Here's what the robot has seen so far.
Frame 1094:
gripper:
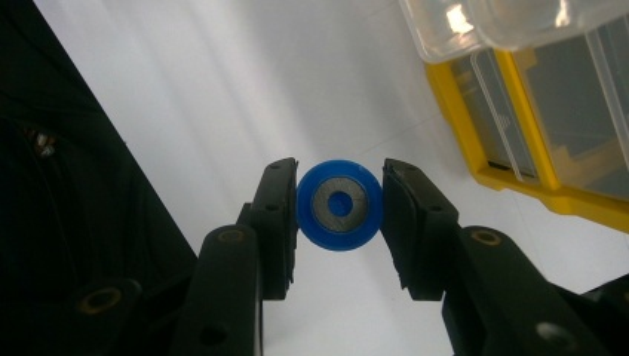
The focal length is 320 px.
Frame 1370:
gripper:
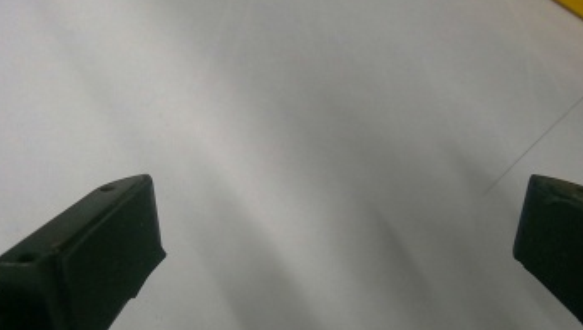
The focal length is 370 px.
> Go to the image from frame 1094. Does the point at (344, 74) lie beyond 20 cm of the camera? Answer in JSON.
{"result": true}
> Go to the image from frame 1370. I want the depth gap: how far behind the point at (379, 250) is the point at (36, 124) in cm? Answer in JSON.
{"result_cm": 2.5}
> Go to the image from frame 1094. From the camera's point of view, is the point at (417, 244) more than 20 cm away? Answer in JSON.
{"result": false}
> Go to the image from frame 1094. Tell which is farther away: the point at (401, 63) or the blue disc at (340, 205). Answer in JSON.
{"result": "point at (401, 63)"}
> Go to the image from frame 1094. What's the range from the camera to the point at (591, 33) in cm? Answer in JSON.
{"result_cm": 15.2}
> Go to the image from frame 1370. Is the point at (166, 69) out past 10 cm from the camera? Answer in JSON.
{"result": true}
